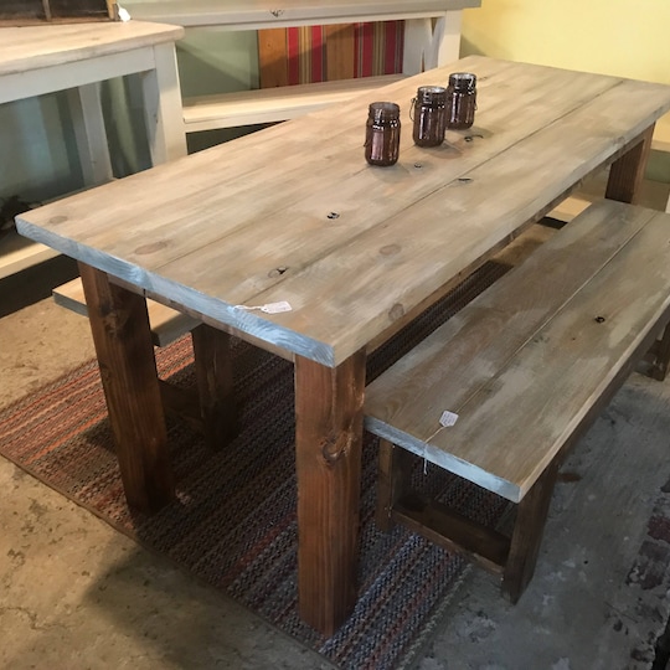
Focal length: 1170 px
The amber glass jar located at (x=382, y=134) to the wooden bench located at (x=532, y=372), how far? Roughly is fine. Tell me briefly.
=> Roughly 71 cm.
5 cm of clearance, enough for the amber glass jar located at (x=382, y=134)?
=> No.
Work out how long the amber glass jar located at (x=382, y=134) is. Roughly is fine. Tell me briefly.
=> My estimate is 16 cm.
